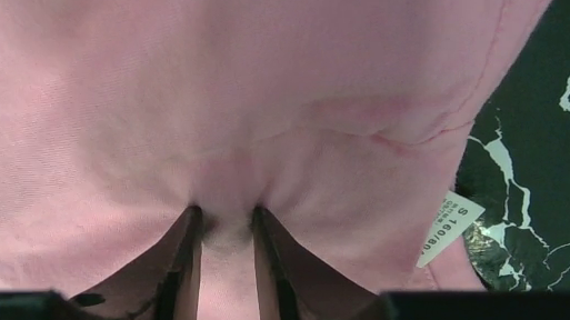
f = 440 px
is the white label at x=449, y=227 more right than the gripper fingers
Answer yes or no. yes
